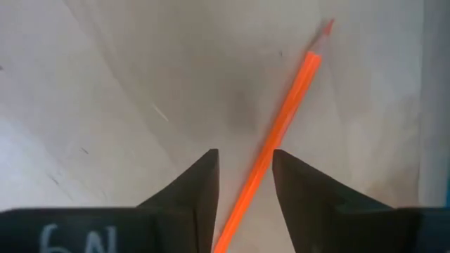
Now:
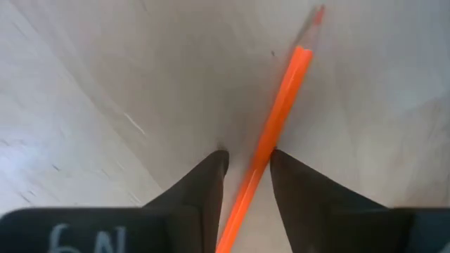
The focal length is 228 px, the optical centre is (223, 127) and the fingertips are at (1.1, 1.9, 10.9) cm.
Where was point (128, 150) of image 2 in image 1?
[151, 135]
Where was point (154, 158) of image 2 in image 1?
[173, 143]
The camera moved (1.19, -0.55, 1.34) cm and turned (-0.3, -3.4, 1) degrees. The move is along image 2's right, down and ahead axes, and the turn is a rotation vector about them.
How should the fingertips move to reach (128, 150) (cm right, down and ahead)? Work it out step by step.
In image 1: (151, 135)
Lens distortion: small
Corrected for the turn = (151, 135) rotated by (0.3, 3.4, -1) degrees = (166, 135)
Shift in x = 166 - 128 = 38 px
Pixels from centre = 166 - 223 = -57 px
Depth = (focal length · move right - pixels from centre · move ahead) / shift = (228 · 1.19 - (-57) · 1.34) / 38 = (271.32 - (-76.38)) / 38 = 347.7 / 38 = 9.2 cm
Right of the camera = (x - centre x) · depth / focal length = (128 - 223) · 9.2 / 228 = -3.8 cm
Down from the camera = (y - centre y) · depth / focal length = (150 - 127) · 9.2 / 228 = 0.9 cm
Offset = (right, down, depth) - fingertips = (-3.8, 0.9, 9.2) - (1.1, 1.9, 10.9) = (-4.9, -1.0, -1.7) cm
Would the fingertips close on that exact spot? maybe
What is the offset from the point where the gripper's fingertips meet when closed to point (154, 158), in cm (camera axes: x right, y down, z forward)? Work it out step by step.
In image 1: (173, 143)
Lens distortion: small
Corrected for the turn = (173, 143) rotated by (0.3, 3.4, -1) degrees = (187, 142)
Shift in x = 187 - 154 = 33 px
Pixels from centre = 187 - 223 = -36 px
Depth = (focal length · move right - pixels from centre · move ahead) / shift = (228 · 1.19 - (-36) · 1.34) / 33 = (271.32 - (-48.24)) / 33 = 319.56 / 33 = 9.7 cm
Right of the camera = (x - centre x) · depth / focal length = (154 - 223) · 9.7 / 228 = -2.9 cm
Down from the camera = (y - centre y) · depth / focal length = (158 - 127) · 9.7 / 228 = 1.3 cm
Offset = (right, down, depth) - fingertips = (-2.9, 1.3, 9.7) - (1.1, 1.9, 10.9) = (-4.0, -0.6, -1.2) cm
Would the fingertips close on that exact spot? maybe
